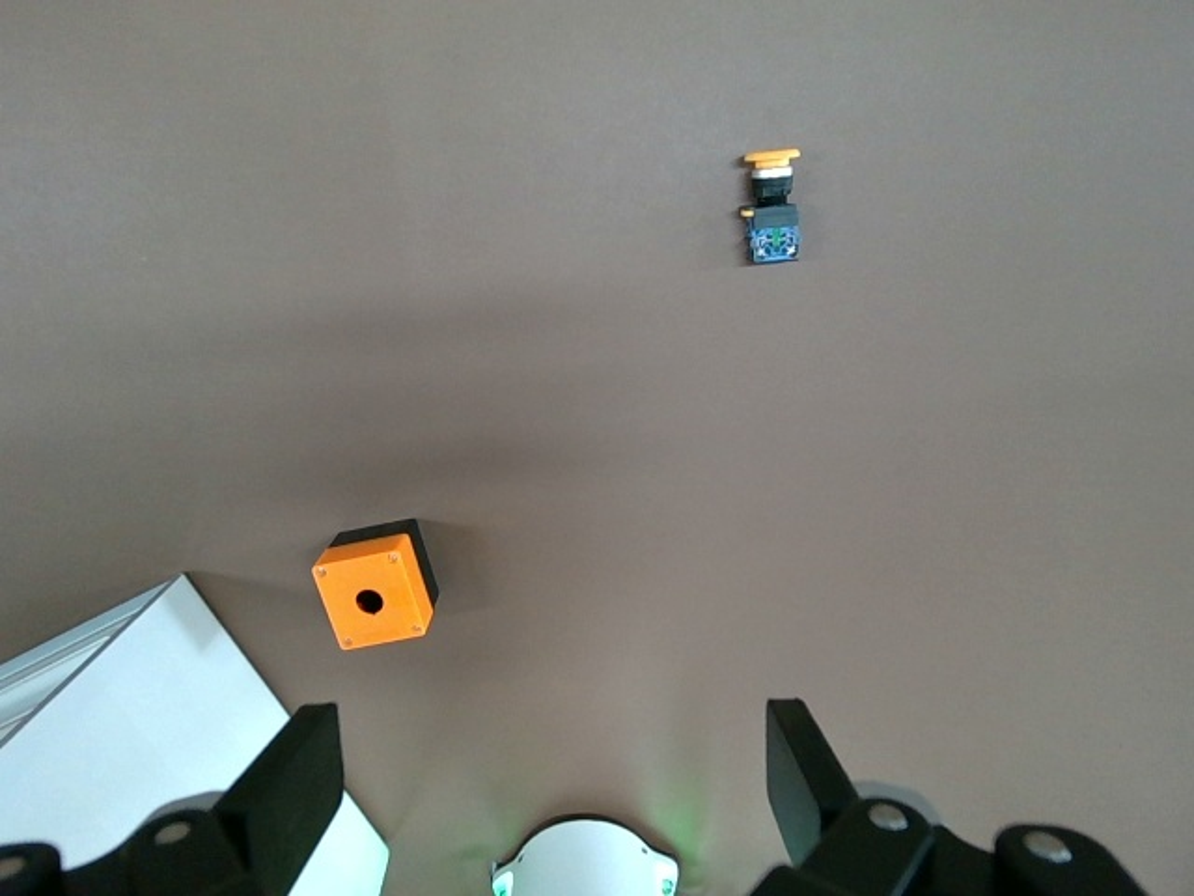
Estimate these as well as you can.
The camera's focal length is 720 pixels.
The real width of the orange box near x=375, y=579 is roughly 3.4 inches.
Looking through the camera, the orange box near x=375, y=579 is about 22.2 inches away.
